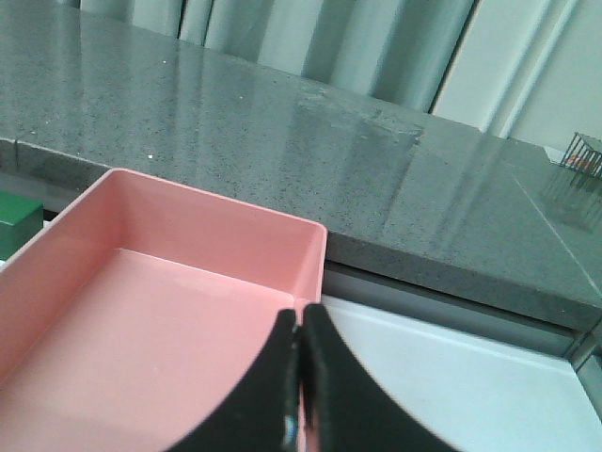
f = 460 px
From the lens, the pink bin at pixel (142, 312) is about 47 cm away.
Between the surface at (205, 40) and the surface at (321, 263), the one closer to the camera is the surface at (321, 263).
The distance between the lens and the surface at (101, 428) is 36 cm.
The depth of the surface at (467, 14) is 101 cm.
